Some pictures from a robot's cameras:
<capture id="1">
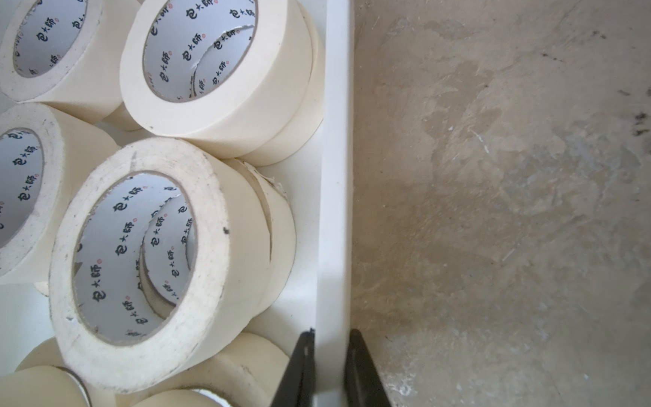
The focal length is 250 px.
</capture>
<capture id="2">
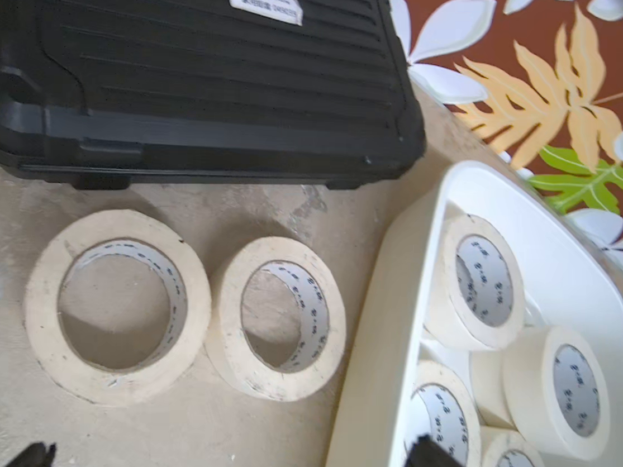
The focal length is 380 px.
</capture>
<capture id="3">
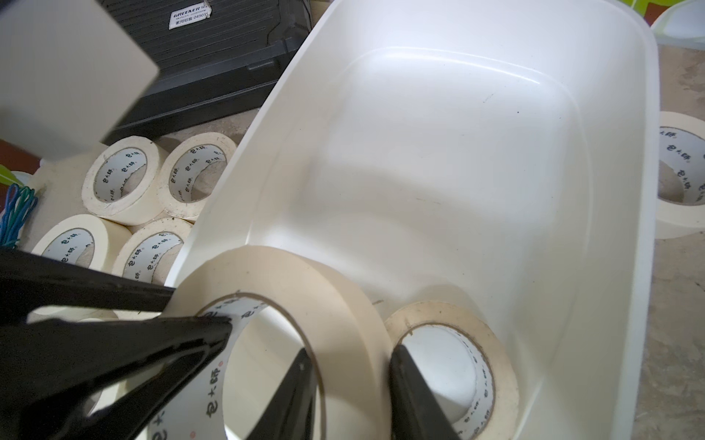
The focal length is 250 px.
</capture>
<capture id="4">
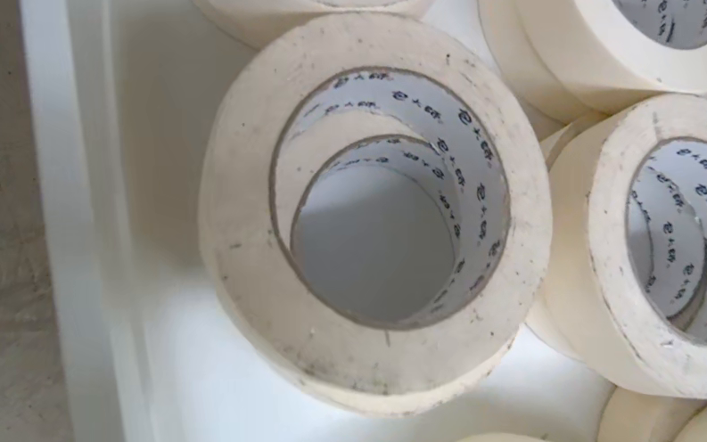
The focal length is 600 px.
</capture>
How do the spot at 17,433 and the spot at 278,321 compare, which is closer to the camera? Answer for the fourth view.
The spot at 278,321.

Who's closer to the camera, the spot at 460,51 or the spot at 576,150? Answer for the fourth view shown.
The spot at 460,51.

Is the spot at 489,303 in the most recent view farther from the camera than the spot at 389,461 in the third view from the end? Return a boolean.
False

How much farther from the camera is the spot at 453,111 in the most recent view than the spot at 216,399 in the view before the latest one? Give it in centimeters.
6.7 cm.

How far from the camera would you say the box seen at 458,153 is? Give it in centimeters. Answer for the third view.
About 30.5 cm.

